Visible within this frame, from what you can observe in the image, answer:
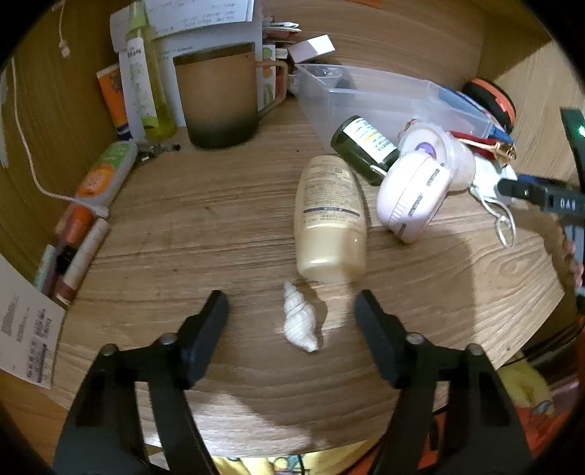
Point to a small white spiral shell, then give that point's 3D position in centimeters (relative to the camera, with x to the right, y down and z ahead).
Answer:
(299, 322), at (0.3, 4.4, 11.0)

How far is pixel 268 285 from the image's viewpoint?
13.2cm

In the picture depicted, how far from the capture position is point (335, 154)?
22.1cm

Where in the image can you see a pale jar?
[448, 154]

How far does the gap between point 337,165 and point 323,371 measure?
0.465 feet

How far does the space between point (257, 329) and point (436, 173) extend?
13.5 centimetres

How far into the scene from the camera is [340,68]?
0.264 metres

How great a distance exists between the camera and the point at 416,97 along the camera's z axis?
0.315 m

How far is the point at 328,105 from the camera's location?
0.180 meters

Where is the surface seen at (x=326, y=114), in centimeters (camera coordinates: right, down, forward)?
(3.3, -11.9, 19.3)

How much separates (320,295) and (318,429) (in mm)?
78

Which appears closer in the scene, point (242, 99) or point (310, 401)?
point (310, 401)

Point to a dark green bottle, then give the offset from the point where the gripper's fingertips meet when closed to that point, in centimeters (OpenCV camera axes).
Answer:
(361, 145), offset (5.6, -10.9, 3.5)

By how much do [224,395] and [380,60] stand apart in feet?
1.797

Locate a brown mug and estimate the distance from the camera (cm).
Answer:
(219, 98), 18.0 cm

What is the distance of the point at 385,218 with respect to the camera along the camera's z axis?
5.36 inches

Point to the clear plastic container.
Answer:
(347, 109)

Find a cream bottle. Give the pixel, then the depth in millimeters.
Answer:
(331,219), 130 millimeters

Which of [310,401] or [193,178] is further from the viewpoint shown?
[193,178]

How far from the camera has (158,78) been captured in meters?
0.198

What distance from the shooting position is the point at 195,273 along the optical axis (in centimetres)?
13.5

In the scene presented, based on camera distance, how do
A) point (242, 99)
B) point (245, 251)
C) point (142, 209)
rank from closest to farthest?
point (245, 251)
point (142, 209)
point (242, 99)

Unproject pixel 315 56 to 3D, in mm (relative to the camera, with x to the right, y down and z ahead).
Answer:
(37, -287, 271)
